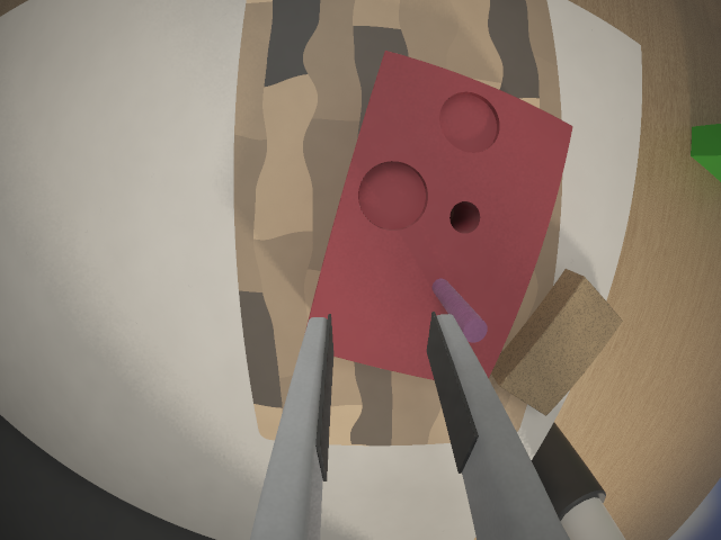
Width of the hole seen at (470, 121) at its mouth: 1.4 inches
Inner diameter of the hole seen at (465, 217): 0.7 inches
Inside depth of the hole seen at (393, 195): 0.3 inches
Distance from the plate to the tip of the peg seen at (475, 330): 2.5 inches
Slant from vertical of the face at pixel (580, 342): 90 degrees
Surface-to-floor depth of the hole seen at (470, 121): 0.2 inches
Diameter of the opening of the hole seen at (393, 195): 1.5 inches
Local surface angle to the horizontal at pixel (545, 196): 0 degrees
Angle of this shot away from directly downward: 13 degrees
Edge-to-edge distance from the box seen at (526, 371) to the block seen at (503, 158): 1.2 inches
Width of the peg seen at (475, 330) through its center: 0.4 inches
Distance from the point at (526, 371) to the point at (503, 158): 6.4 inches
